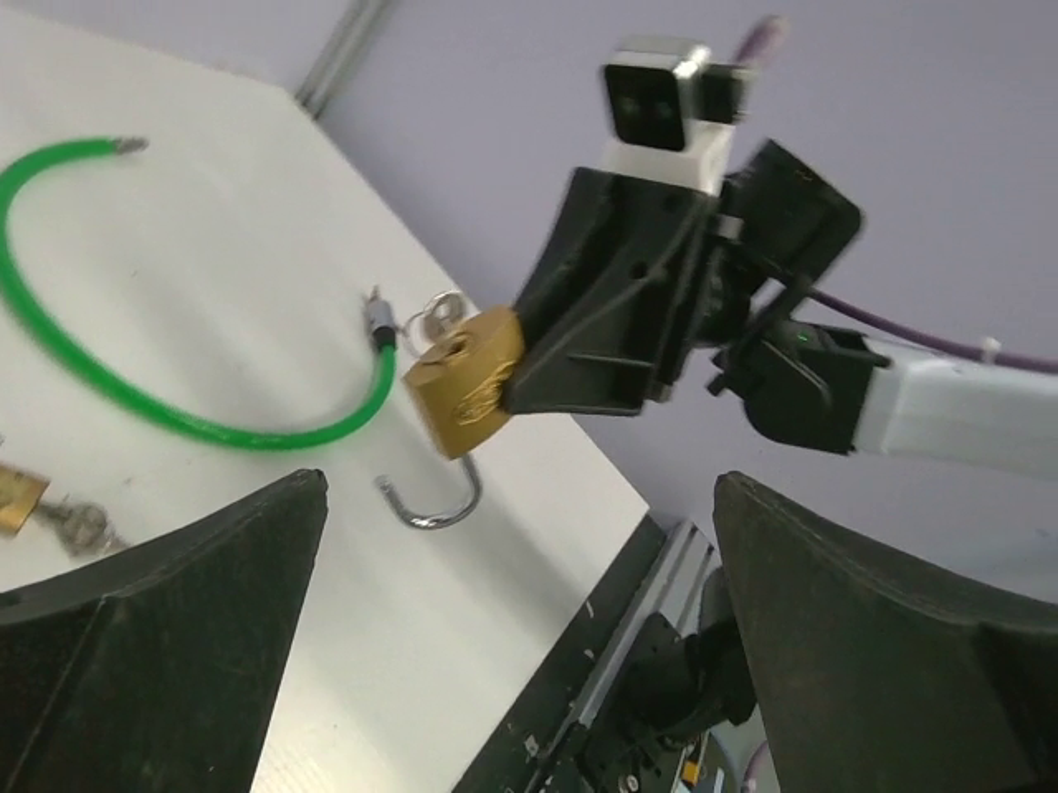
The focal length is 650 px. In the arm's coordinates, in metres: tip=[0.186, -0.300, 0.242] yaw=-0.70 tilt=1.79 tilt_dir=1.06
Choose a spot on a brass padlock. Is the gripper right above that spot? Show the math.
Brass padlock: pixel (457, 380)
Spot straight below the gripper: below the image
Error right in the image ≈ -0.005 m
Error up in the image ≈ 0.074 m
Image right, in the arm's axes = (cos(yaw), sin(yaw)) = (cos(-0.70), sin(-0.70)) = (0.765, -0.644)
Image up, in the arm's axes = (-sin(yaw), cos(yaw)) = (0.644, 0.765)
Move = error right × image right + error up × image up = -0.005 × (0.765, -0.644) + 0.074 × (0.644, 0.765) = (0.044, 0.060) m
New position = tip + move = (0.186, -0.300) + (0.044, 0.060) = (0.230, -0.240) m
Distance to move = √(0.044² + 0.060²) = 0.074 m
Lined up (within 0.02 m)? 0.074 ≥ 0.02, so no
